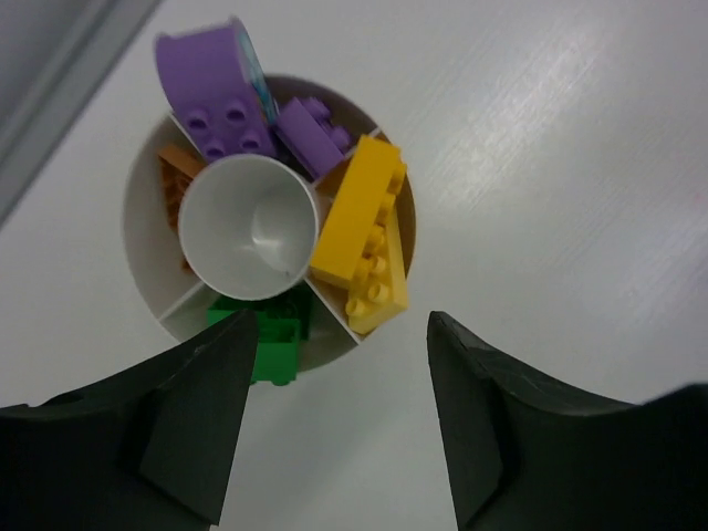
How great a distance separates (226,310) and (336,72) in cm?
17.7

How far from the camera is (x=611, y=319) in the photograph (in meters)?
0.287

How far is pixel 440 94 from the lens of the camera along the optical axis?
284 millimetres

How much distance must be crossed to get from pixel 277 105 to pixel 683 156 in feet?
0.845

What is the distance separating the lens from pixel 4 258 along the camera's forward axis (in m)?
0.321

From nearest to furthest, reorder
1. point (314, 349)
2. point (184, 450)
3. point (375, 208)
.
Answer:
point (184, 450) < point (375, 208) < point (314, 349)

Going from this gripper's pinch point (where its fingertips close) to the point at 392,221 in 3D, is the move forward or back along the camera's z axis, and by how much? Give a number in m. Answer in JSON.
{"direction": "forward", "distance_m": 0.053}

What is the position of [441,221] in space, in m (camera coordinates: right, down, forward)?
(0.057, -0.033, 0.291)

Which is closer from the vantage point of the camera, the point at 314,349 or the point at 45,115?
the point at 314,349

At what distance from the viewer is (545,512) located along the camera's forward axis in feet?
0.208

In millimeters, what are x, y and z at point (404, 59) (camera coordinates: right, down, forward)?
(31, -140, 284)

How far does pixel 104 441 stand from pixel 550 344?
0.934ft

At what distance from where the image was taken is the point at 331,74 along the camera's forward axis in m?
0.289

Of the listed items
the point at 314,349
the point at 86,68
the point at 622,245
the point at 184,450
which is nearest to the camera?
the point at 184,450

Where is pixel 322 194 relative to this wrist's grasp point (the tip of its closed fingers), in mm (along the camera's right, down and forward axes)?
(-10, -51, 45)

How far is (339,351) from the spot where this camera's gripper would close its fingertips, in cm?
6.3

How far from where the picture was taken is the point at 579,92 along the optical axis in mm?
276

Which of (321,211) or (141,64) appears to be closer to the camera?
(321,211)

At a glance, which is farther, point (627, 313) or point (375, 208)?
point (627, 313)

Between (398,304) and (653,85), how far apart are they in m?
0.230

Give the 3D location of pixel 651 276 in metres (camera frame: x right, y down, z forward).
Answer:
(0.194, 0.003, 0.283)

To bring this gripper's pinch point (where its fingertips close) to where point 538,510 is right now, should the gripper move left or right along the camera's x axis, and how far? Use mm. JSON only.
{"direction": "right", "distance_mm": 34}

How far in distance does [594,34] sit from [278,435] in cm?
34.4

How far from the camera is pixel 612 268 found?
0.284 m

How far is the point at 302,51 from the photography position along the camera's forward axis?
0.289 meters

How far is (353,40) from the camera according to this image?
0.286 metres

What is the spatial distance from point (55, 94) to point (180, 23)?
0.381 ft
